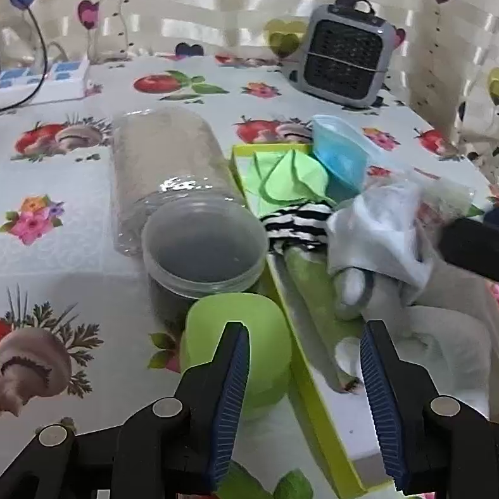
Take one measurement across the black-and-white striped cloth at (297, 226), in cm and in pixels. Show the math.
Real span ≈ 2.4 cm
Endpoints: (295, 205), (299, 247)
Span in pixels = sqrt((299 - 295)^2 + (247 - 205)^2) = 42 px
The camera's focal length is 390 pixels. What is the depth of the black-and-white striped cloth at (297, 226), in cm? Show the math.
Distance = focal length * real span / span in pixels = 390 * 2.4 / 42 = 22.3 cm
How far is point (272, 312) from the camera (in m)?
0.166
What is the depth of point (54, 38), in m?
0.414
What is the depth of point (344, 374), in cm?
17.7
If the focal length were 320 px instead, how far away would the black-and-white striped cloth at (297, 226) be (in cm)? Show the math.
Distance = focal length * real span / span in pixels = 320 * 2.4 / 42 = 18.3 cm
